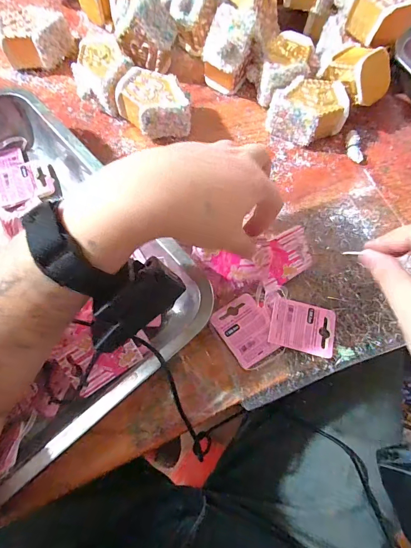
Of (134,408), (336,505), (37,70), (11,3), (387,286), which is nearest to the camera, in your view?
(387,286)

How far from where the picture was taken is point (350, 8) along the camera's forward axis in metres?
0.385

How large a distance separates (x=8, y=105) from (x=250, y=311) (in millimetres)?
346

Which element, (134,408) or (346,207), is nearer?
(134,408)

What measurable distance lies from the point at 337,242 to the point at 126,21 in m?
0.345

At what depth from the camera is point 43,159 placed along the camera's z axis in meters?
0.371

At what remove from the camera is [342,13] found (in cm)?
39.5

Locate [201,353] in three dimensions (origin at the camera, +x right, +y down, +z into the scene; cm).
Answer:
(-0.4, 7.4, 31.0)

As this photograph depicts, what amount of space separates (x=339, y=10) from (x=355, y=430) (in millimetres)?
492

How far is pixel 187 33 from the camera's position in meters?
0.422

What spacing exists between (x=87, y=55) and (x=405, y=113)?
0.397 meters

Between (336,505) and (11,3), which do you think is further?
(11,3)

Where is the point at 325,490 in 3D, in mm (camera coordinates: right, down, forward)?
(131, 238, 365)

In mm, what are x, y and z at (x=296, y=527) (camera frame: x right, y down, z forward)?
(97, 271, 356)

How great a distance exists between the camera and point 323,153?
397 mm

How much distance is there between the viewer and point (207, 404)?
0.294m

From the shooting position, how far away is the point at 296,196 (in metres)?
0.375

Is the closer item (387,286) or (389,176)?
(387,286)

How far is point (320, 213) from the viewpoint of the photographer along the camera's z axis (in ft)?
1.199

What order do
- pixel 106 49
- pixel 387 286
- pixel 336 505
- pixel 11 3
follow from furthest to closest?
pixel 11 3, pixel 106 49, pixel 336 505, pixel 387 286

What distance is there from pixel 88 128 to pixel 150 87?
93mm

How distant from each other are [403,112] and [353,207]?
0.545 feet

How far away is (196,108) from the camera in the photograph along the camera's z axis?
1.377 ft
